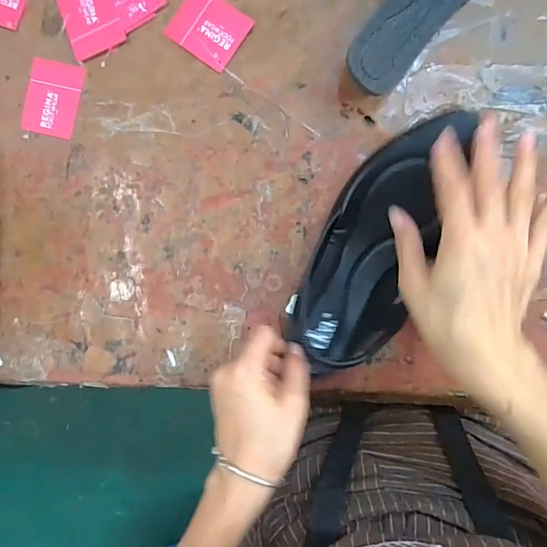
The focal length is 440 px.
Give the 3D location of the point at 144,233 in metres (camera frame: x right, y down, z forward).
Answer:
(-0.127, -0.039, 0.425)

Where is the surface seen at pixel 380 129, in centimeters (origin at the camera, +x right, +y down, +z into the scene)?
(9.5, -12.8, 39.2)

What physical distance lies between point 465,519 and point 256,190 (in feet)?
1.04

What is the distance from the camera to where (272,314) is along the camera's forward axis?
15.91 inches

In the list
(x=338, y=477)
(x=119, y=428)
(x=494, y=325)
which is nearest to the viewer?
(x=494, y=325)

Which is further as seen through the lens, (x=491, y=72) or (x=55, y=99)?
(x=55, y=99)

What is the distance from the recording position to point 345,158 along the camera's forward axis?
39.7 centimetres

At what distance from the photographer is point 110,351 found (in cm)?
42.7

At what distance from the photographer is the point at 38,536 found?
1.24 m

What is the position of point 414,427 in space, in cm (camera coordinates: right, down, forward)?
(13.2, 14.4, 41.5)

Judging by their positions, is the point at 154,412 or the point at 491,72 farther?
the point at 154,412

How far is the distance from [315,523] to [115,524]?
1.09 metres

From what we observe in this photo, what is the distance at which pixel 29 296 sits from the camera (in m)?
0.44

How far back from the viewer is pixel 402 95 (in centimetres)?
39.0

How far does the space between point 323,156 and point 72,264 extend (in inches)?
10.50

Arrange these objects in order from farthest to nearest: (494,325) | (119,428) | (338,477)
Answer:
(119,428) → (338,477) → (494,325)

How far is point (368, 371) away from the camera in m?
0.39

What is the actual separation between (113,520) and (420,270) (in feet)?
4.12

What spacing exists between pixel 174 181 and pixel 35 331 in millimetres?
208

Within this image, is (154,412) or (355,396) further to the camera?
(154,412)

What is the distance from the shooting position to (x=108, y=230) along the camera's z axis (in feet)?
1.41

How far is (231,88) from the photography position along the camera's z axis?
410 mm
